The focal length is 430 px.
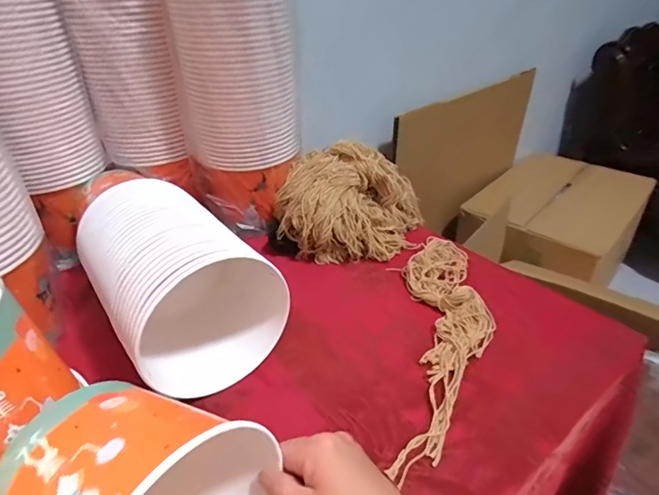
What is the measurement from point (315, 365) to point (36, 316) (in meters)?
0.324

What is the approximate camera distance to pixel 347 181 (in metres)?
0.647

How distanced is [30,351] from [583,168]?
5.800ft

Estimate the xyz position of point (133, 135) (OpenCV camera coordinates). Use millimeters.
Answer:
(-300, -171, 654)

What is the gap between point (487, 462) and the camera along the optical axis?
0.393m

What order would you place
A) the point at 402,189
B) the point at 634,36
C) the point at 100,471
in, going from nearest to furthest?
the point at 100,471
the point at 402,189
the point at 634,36

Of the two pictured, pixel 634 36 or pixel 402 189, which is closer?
pixel 402 189

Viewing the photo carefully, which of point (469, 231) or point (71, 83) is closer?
point (71, 83)

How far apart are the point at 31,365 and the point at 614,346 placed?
1.980ft

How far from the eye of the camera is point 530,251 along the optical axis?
1335mm

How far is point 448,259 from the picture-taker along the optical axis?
0.629 metres

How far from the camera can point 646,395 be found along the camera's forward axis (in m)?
0.646

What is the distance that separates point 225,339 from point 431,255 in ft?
1.078

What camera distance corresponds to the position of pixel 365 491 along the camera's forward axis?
0.964ft

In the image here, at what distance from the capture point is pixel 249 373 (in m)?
0.476

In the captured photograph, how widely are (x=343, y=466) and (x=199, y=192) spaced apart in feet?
1.657

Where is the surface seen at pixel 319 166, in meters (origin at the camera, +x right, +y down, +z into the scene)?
(-0.015, -0.127, 0.674)

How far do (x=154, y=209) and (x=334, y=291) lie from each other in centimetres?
26.0

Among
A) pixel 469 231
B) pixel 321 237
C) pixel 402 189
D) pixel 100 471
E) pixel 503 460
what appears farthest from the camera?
pixel 469 231

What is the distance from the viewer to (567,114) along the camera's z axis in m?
2.035

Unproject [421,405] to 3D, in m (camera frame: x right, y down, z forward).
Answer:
(0.096, 0.164, 0.445)

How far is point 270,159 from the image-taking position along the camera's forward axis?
2.175ft

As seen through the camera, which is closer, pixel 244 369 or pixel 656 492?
pixel 244 369
